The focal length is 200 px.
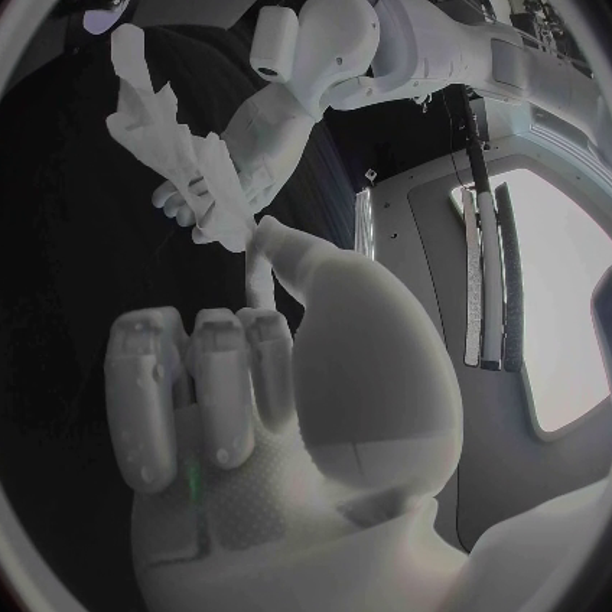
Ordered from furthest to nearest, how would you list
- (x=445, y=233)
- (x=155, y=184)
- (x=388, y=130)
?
(x=388, y=130) → (x=445, y=233) → (x=155, y=184)

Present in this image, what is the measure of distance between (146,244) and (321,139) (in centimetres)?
200.6

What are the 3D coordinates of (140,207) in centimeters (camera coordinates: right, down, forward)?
(-44.0, -20.5, 37.4)

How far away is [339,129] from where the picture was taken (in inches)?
87.10

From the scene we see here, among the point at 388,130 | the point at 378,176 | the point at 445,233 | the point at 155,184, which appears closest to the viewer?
the point at 155,184

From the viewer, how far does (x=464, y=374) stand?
3.134 feet

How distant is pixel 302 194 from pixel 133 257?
1069mm

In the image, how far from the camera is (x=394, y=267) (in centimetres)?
172.0

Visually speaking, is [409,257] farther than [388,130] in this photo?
No

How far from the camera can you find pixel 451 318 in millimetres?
1182

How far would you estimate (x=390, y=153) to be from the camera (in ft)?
7.536

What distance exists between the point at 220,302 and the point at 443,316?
1439mm

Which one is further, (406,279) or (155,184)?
(406,279)

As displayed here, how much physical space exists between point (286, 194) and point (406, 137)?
2.259 meters

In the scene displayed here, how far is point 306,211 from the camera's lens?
1231 mm

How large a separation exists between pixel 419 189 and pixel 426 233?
724mm

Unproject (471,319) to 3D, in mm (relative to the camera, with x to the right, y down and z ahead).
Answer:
(357, 29, 332)

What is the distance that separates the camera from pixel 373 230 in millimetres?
2200

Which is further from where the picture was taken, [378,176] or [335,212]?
[378,176]

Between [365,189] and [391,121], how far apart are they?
3.072ft

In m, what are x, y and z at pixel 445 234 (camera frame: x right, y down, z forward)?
(1.348, -0.530, 1.542)

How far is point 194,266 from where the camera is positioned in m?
0.517

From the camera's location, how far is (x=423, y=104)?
153.3 centimetres
